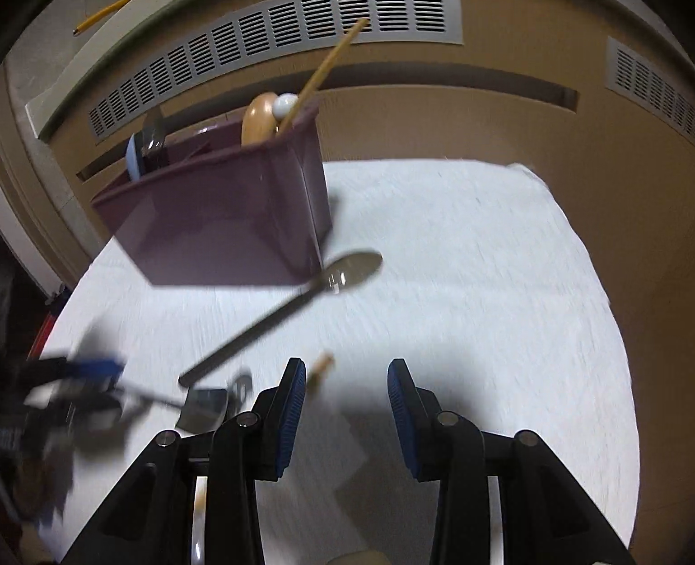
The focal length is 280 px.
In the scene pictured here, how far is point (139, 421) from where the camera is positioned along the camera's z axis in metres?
0.125

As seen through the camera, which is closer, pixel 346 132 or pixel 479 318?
pixel 479 318

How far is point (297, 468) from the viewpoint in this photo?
0.352 feet

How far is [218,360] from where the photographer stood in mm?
151

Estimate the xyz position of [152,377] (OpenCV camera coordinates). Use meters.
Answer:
(-0.133, 0.063, 0.148)

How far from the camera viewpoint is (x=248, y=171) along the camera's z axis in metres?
0.123

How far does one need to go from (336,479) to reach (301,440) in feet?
0.085

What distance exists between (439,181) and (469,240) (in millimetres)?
95

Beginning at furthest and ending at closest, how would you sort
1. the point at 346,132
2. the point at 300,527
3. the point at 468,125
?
the point at 346,132 → the point at 468,125 → the point at 300,527

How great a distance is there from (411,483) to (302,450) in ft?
0.175

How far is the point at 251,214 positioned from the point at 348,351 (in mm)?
92

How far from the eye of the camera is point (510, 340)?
135mm

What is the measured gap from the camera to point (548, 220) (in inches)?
7.74

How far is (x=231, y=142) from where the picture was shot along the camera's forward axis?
0.184m

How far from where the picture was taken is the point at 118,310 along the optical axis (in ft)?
0.648

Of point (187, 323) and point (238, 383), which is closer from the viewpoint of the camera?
point (238, 383)

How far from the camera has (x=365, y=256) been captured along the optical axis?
0.638 feet

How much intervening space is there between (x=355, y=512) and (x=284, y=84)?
0.377m

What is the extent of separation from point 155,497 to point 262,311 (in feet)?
0.463

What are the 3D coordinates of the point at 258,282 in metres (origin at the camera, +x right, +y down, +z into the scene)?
(-0.062, 0.000, 0.186)

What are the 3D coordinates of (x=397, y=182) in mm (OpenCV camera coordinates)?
(50, -100, 263)

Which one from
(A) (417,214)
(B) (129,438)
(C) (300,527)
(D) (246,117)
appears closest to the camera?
(C) (300,527)
